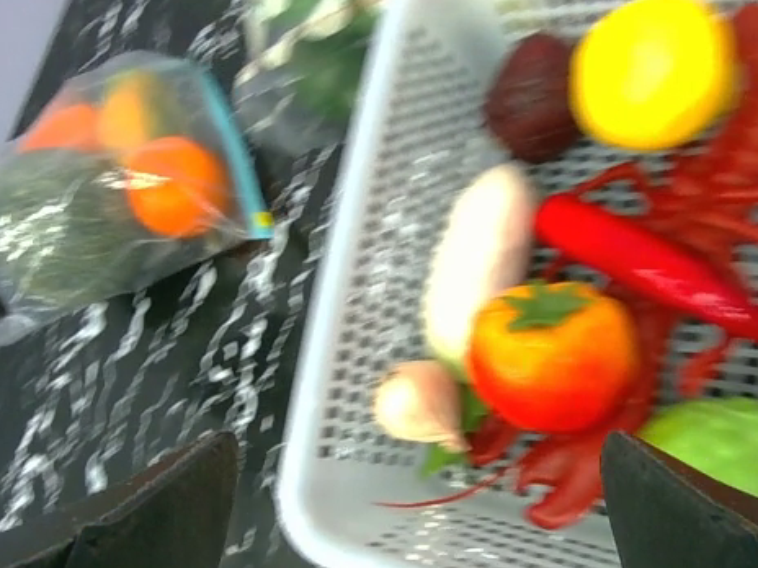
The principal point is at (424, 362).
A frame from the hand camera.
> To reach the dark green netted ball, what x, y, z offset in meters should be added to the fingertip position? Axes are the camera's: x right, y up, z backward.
[-0.253, 0.107, -0.296]
